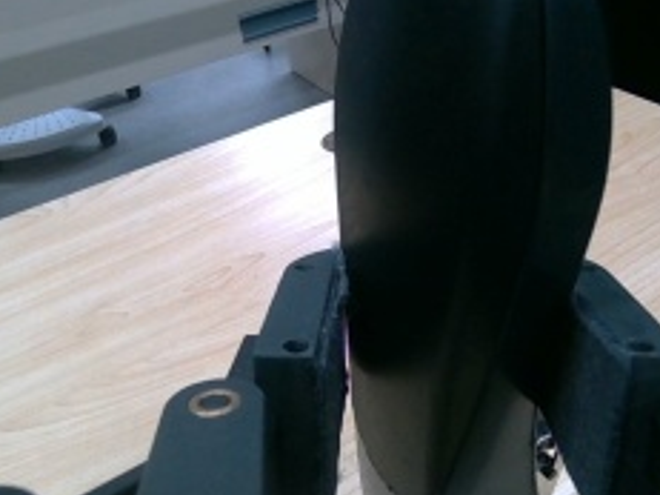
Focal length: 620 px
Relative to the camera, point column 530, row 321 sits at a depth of 8.0 centimetres.
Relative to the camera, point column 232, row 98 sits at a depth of 208.8 centimetres.
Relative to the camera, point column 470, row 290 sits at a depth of 7.7 centimetres.
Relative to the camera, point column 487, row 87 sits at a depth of 7.0 centimetres.
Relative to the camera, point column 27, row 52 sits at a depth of 137.1 centimetres.
